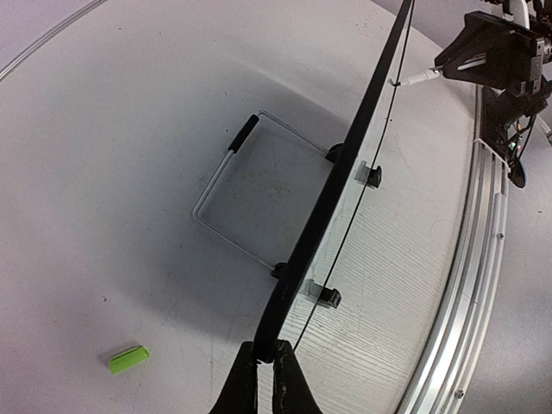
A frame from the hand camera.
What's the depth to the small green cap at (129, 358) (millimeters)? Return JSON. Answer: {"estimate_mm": 225}
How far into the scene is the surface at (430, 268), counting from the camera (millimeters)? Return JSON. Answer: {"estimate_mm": 328}
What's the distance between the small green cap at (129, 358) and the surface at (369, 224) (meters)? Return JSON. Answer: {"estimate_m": 0.294}
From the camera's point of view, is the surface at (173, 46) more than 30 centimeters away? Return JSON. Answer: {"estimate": true}
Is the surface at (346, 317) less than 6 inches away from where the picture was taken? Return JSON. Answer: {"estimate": false}
